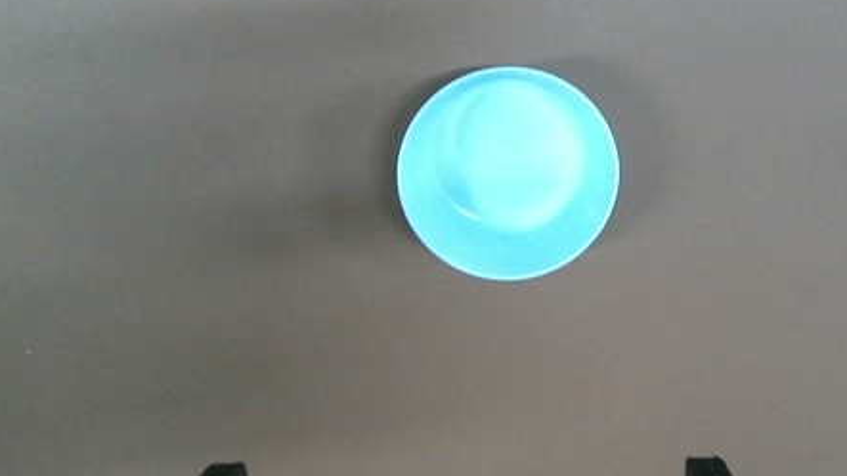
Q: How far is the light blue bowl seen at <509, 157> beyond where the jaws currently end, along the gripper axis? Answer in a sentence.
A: The remaining forward travel before the fingers are even with the light blue bowl seen at <509, 157> is 271 mm.
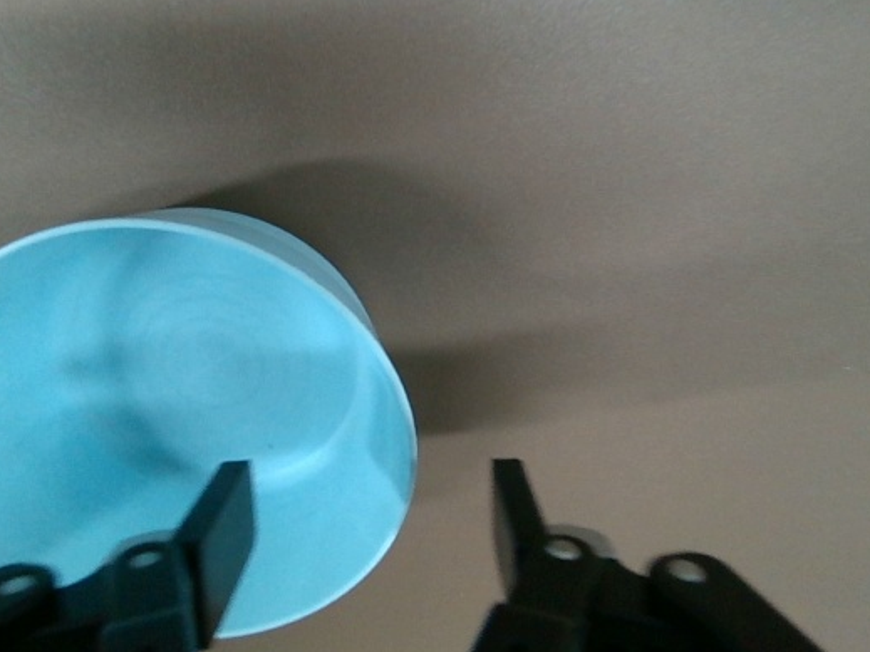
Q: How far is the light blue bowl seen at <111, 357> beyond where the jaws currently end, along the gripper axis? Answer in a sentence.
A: The remaining forward travel before the fingers are even with the light blue bowl seen at <111, 357> is 30 mm.
